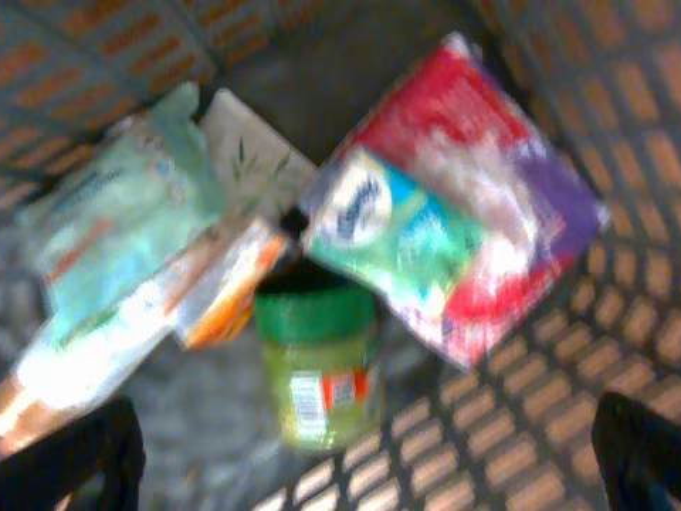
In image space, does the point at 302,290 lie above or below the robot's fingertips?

In the picture, the point at 302,290 is above the robot's fingertips.

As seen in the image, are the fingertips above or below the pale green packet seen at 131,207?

The fingertips appear below the pale green packet seen at 131,207 in the image.

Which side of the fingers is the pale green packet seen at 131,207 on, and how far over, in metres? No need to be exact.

Roughly 0.11 m to the left.

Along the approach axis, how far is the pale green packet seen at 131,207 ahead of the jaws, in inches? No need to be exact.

5 in ahead.

